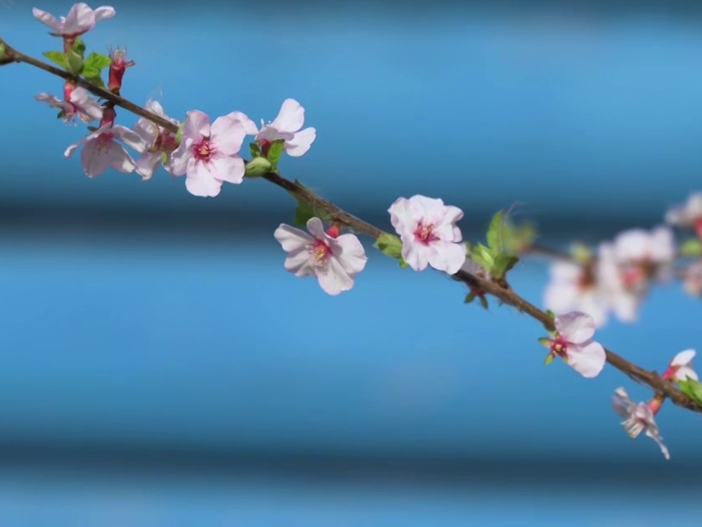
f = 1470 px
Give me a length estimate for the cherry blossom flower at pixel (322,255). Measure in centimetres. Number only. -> 2.3
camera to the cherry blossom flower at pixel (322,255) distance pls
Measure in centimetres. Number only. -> 35.8
